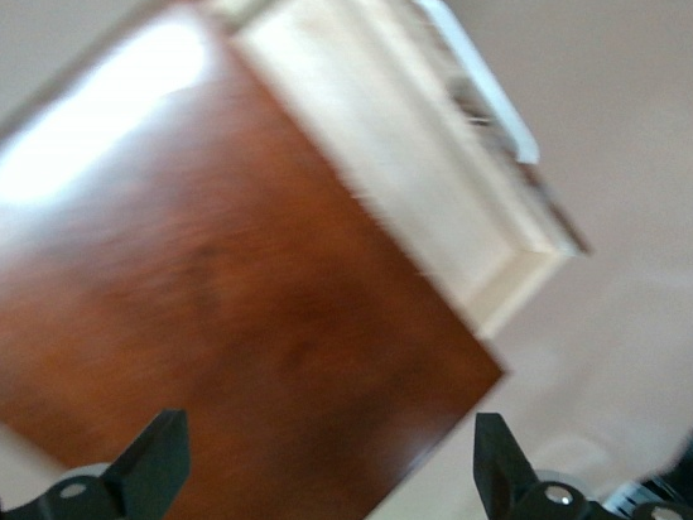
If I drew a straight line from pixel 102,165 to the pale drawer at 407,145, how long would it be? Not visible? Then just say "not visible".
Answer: 13.7 inches
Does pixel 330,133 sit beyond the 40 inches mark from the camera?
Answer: Nope
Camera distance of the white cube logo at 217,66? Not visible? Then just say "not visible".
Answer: not visible
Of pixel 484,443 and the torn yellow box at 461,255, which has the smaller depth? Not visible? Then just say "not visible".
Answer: not visible
